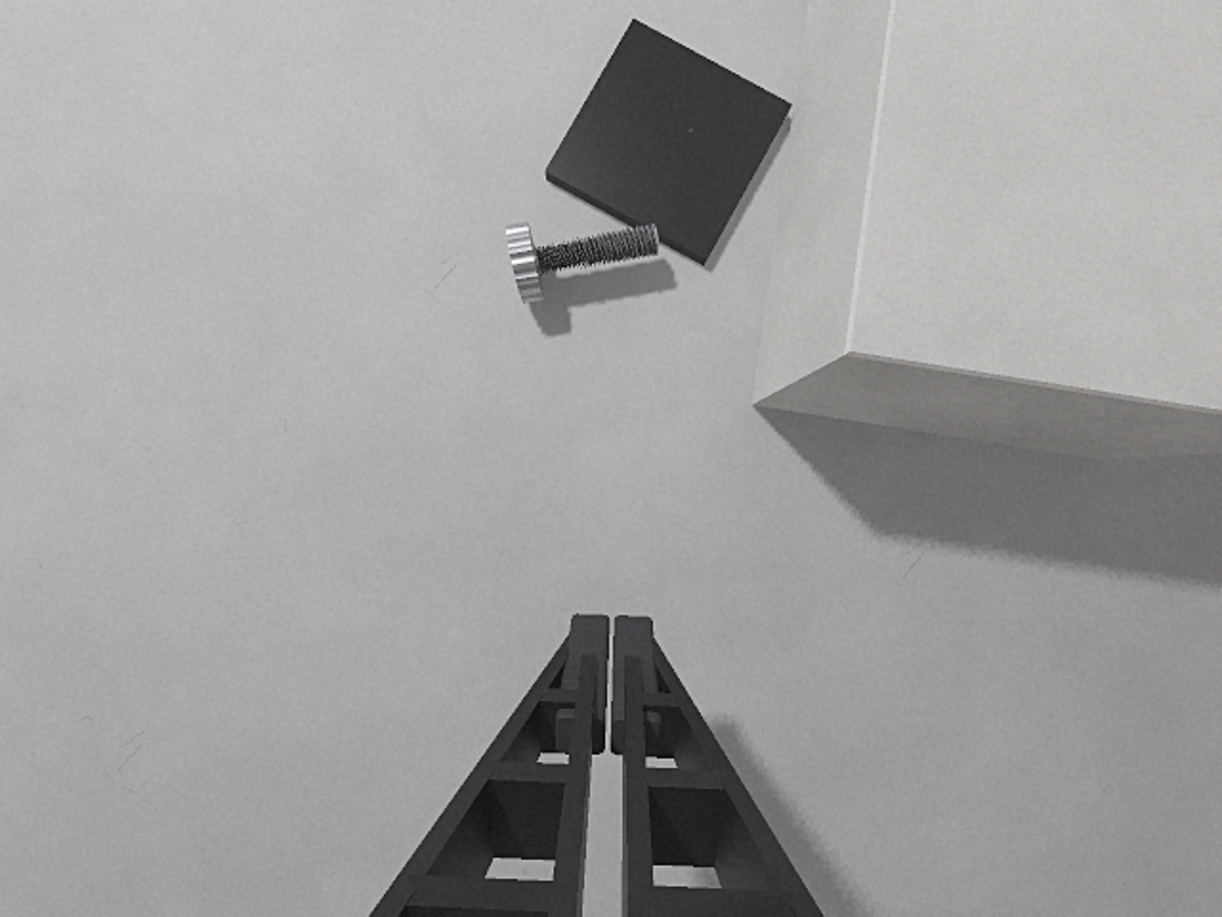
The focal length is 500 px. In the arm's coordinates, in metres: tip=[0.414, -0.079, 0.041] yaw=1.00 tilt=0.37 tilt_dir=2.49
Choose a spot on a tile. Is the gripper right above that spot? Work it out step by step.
Tile: pixel (667, 140)
Spot straight below the gripper: (607, 577)
Error right in the picture ~ 0.016 m
Error up in the picture ~ 0.148 m
Picture right, in the arm's axes = (cos(yaw), sin(yaw)) = (cos(1.00), sin(1.00)) = (0.540, 0.841)
Picture up, in the arm's axes = (-sin(yaw), cos(yaw)) = (-0.841, 0.540)
Move = error right * picture right + error up * picture up = 0.016 * (0.540, 0.841) + 0.148 * (-0.841, 0.540) = (-0.116, 0.093) m
Goal = tip + move = (0.414, -0.079) + (-0.116, 0.093) = (0.298, 0.014) m
Length of the move = sqrt((-0.116)**2 + 0.093**2) = 0.149 m
Lined up (within 0.02 m)? 0.149 >= 0.02, so no
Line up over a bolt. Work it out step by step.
Bolt: pixel (571, 253)
Spot straight below the gripper: (607, 577)
Error right in the picture ~ -0.015 m
Error up in the picture ~ 0.103 m
Picture right, in the arm's axes = (cos(yaw), sin(yaw)) = (cos(1.00), sin(1.00)) = (0.540, 0.841)
Picture up, in the arm's axes = (-sin(yaw), cos(yaw)) = (-0.841, 0.540)
Move = error right * picture right + error up * picture up = -0.015 * (0.540, 0.841) + 0.103 * (-0.841, 0.540) = (-0.095, 0.043) m
Goal = tip + move = (0.414, -0.079) + (-0.095, 0.043) = (0.319, -0.036) m
Length of the move = sqrt((-0.095)**2 + 0.043**2) = 0.104 m
Lined up before moving (within 0.02 m)? 0.104 >= 0.02, so no
